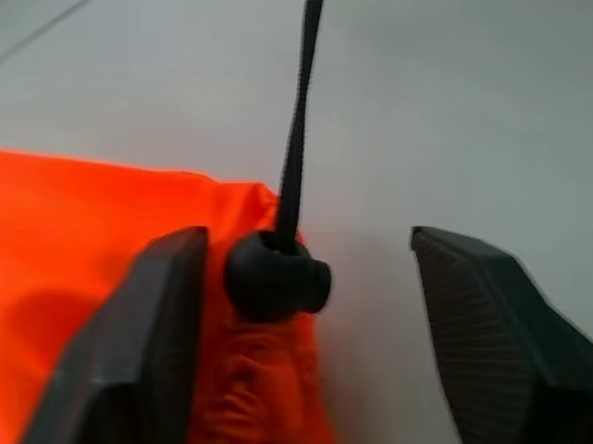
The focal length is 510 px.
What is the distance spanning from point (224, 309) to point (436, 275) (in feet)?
0.129

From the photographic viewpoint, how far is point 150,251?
0.276 feet

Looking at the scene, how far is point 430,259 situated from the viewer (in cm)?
9.4

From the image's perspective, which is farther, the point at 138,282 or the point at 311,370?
the point at 311,370

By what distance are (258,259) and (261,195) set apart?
0.033m

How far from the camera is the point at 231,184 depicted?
122 millimetres

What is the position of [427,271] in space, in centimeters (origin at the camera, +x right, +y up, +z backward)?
(2.4, -0.9, -9.5)

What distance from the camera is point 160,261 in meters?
0.080

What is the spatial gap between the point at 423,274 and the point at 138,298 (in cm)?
5.3

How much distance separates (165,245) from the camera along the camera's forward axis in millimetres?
88

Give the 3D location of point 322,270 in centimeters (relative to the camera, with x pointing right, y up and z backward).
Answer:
(0.5, -0.9, -9.6)

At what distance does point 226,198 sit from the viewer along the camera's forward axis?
11.9 cm

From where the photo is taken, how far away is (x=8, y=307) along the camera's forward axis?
0.303 feet

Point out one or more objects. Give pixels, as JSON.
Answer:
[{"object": "black cord lock", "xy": [278, 278]}]

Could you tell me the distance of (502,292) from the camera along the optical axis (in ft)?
0.238

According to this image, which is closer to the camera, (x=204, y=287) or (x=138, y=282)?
(x=138, y=282)

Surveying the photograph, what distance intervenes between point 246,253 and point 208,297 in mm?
13
